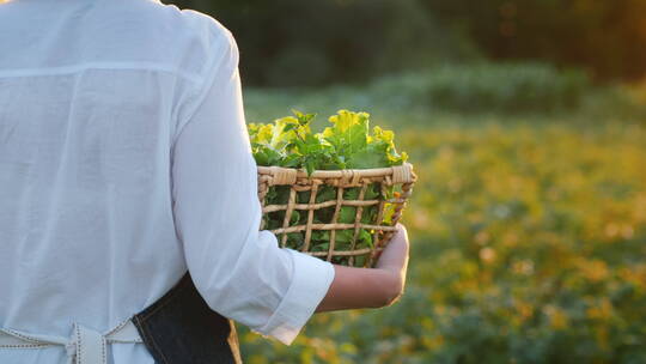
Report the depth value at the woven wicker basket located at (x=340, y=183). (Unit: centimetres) 183.4cm.
